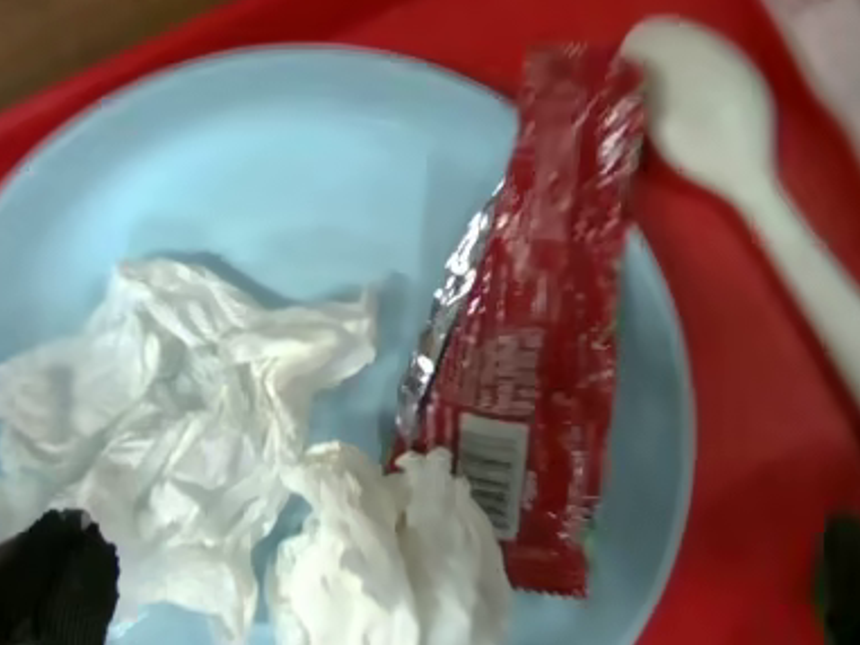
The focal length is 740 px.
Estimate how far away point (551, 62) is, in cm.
17.4
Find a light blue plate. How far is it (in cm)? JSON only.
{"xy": [240, 179], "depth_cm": 18.9}
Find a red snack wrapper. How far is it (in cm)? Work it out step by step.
Pixel: (520, 337)
Edges: (489, 517), (557, 46)
Size in the image = √((557 - 489)² + (517 - 46)²) = 476 px
True size ≈ 11.4 cm
Depth = focal length × true size / size in the image = 740 × 11.4 / 476 = 17.7 cm
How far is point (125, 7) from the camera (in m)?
0.197
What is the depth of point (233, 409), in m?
0.188
